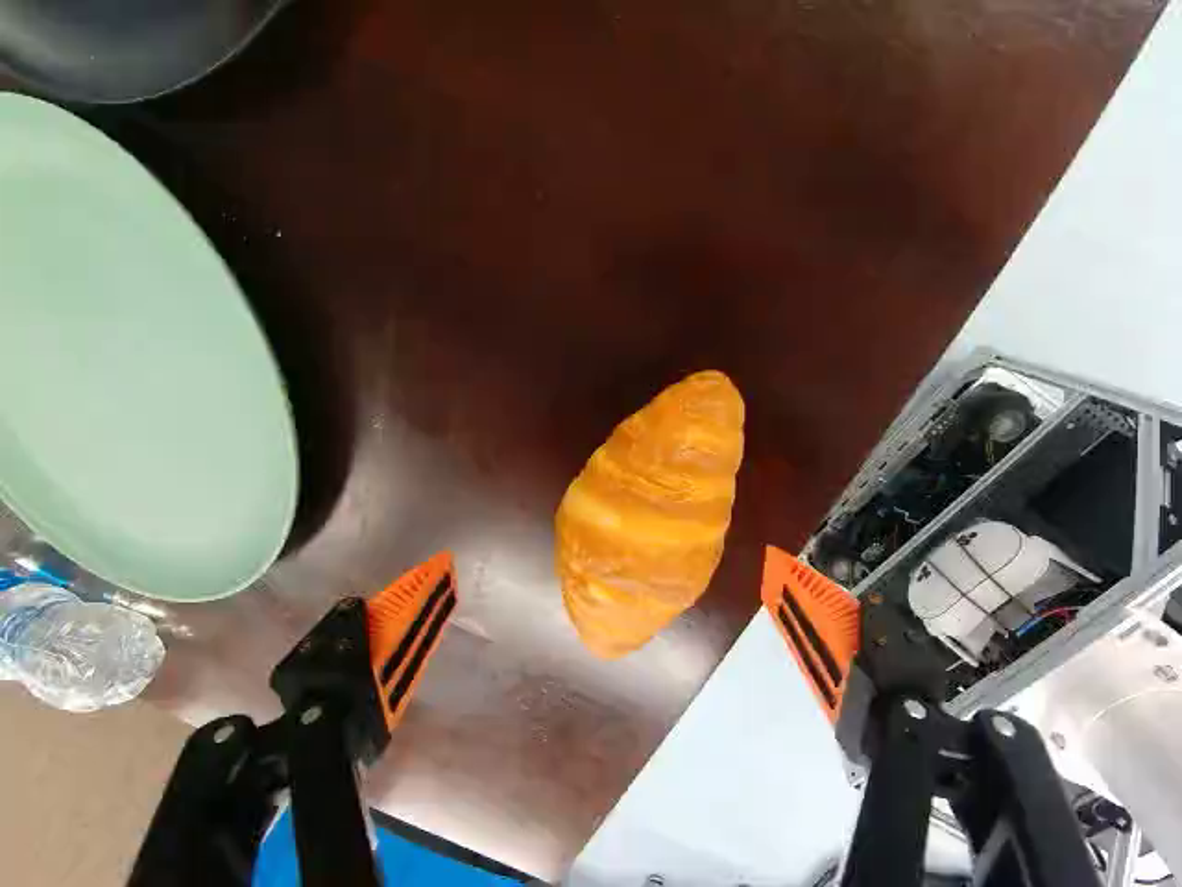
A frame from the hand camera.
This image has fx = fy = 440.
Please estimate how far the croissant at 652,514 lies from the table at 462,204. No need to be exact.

5 inches

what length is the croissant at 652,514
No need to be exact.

4 inches

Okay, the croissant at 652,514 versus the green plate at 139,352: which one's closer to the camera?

The croissant

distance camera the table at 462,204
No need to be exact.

7 inches

